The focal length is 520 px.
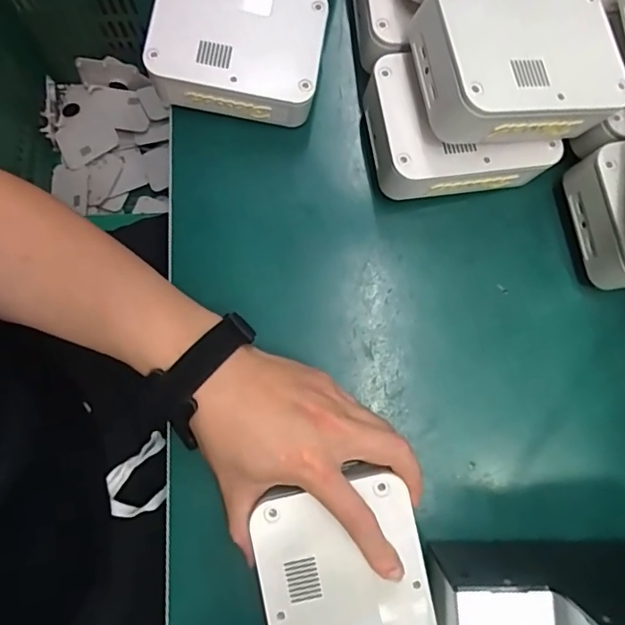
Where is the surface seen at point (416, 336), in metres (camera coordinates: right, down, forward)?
(0.079, 0.017, 0.399)

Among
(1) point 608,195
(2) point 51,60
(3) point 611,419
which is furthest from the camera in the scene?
(2) point 51,60

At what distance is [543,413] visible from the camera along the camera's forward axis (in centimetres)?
38.9

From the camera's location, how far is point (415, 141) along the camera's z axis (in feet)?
1.154

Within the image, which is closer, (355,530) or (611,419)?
(355,530)

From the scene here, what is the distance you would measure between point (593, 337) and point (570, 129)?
153 millimetres

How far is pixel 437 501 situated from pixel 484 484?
0.036 m

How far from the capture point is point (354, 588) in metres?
0.330

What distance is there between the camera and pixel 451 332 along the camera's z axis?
0.398 meters

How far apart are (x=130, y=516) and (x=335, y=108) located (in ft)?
1.253

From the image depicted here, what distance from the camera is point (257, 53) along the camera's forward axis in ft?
1.259

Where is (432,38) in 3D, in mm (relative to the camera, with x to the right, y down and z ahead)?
(78, -177, 322)

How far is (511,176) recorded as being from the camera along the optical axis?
0.375 m

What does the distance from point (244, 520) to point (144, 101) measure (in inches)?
38.57

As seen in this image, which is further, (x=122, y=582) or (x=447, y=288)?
(x=122, y=582)

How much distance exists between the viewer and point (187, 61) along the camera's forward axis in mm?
364

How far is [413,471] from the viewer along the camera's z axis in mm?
333

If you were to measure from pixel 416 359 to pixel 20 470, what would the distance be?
322mm

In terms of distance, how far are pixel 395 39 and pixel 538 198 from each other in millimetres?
164

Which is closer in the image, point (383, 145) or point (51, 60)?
point (383, 145)

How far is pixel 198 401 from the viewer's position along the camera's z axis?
1.024ft

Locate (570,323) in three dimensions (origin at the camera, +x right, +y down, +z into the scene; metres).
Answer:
(0.191, 0.007, 0.392)

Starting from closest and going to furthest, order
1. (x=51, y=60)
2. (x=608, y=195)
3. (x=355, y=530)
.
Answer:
1. (x=355, y=530)
2. (x=608, y=195)
3. (x=51, y=60)
